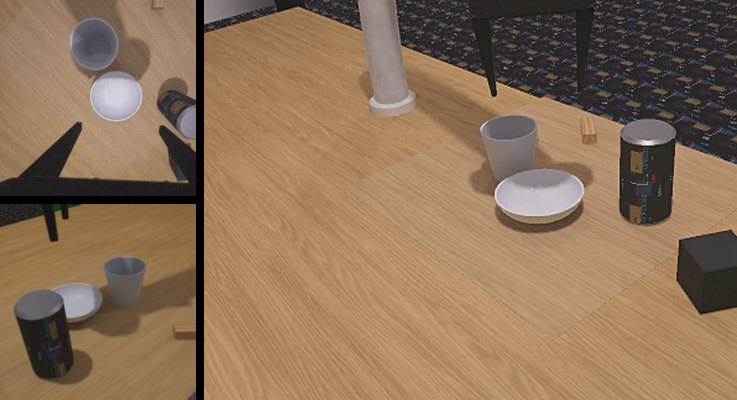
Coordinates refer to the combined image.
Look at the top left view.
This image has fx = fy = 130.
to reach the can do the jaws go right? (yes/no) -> yes
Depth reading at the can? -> From the lens, the can is about 21.4 cm away.
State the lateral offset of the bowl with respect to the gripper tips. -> The side-to-side move that centers the gripper on the bowl is 0.4 cm to the left.
